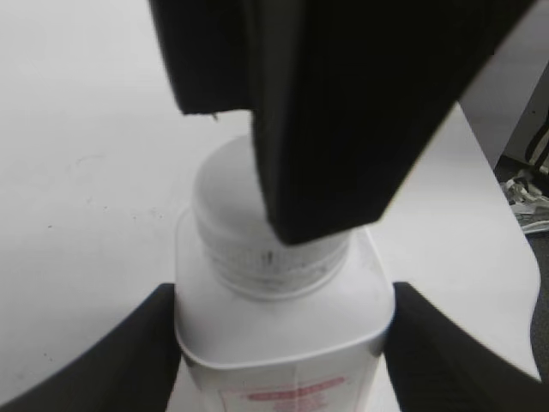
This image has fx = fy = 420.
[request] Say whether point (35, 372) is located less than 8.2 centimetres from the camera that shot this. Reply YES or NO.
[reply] NO
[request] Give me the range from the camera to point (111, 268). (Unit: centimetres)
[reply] I'd say 19.3 centimetres.
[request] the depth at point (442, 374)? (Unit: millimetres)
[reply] Around 82 millimetres.
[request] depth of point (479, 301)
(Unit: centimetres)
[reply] That's 18.1 centimetres.
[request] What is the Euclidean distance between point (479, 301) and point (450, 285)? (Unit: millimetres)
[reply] 13 millimetres or so.
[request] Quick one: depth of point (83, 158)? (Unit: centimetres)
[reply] 24.4 centimetres.
